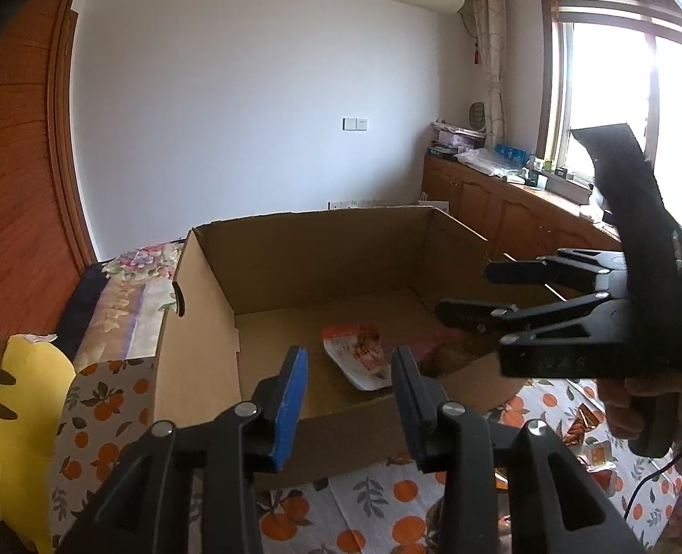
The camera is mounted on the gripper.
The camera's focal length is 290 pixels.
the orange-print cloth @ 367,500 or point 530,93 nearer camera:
orange-print cloth @ 367,500
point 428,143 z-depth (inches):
77.9
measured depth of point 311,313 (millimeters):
356
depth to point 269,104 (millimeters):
1512
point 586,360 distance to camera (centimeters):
8.3
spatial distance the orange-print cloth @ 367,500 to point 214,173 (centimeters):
186.7
